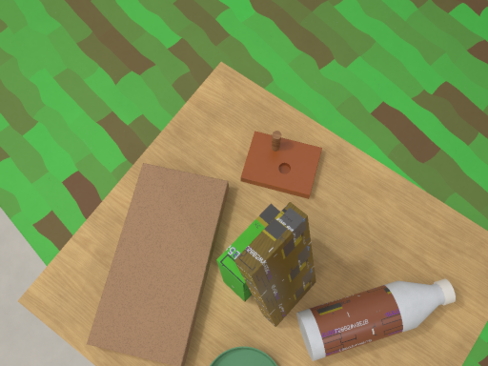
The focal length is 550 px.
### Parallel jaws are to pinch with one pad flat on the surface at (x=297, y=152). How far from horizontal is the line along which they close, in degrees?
90

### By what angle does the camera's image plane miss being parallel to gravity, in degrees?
71

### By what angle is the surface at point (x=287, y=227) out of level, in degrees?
10

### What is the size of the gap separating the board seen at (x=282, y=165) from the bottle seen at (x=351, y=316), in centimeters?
14.3

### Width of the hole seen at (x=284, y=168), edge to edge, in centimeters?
1.7

